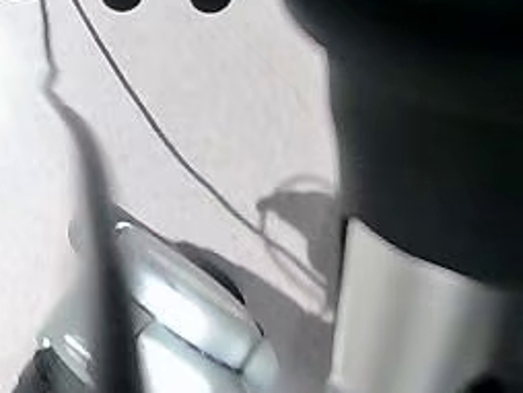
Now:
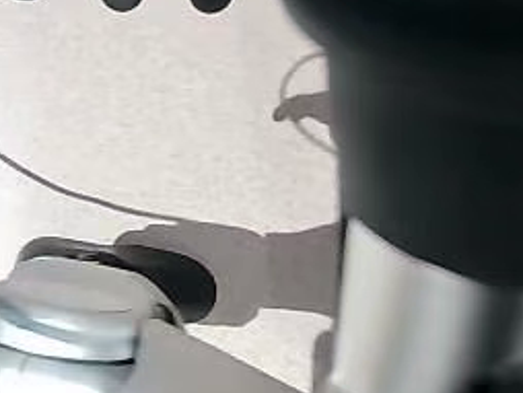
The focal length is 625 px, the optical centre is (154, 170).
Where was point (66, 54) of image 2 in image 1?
[200, 49]
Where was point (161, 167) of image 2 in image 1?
[242, 188]
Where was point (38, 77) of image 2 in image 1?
[166, 58]
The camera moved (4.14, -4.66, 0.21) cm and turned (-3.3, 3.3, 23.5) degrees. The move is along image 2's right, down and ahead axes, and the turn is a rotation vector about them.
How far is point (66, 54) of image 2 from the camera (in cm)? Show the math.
Match in image 1: (200, 49)
Lens distortion: small
Without the rotation = (200, 49) rotated by (3.3, -3.3, -23.5) degrees = (105, 11)
Parallax in y = 11 - 54 = -43 px
Pixels from centre = 11 - 170 = -159 px
Depth = (focal length · move down - pixels from centre · move ahead) / parallax = (625 · (-4.66) - (-159) · 0.21) / (-43) = (-2912.5 - (-33.39)) / (-43) = -2879.11 / (-43) = 67.0 cm
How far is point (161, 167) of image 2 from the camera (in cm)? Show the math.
Match in image 1: (242, 188)
Lens distortion: small
Without the rotation = (242, 188) rotated by (3.3, -3.3, -23.5) degrees = (199, 124)
Parallax in y = 124 - 167 = -43 px
Pixels from centre = 124 - 170 = -46 px
Depth = (focal length · move down - pixels from centre · move ahead) / parallax = (625 · (-4.66) - (-46) · 0.21) / (-43) = (-2912.5 - (-9.66)) / (-43) = -2902.84 / (-43) = 67.5 cm
